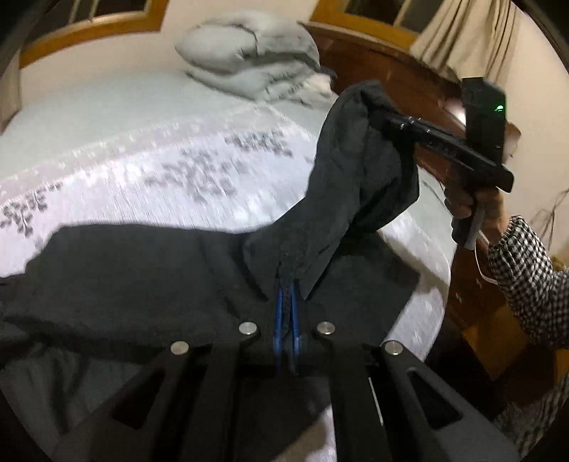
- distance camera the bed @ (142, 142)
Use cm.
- about 41.2 centimeters
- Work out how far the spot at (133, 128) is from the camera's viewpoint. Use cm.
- about 45.2 centimeters
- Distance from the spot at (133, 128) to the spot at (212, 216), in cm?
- about 44.8 centimeters
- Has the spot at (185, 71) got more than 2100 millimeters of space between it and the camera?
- no
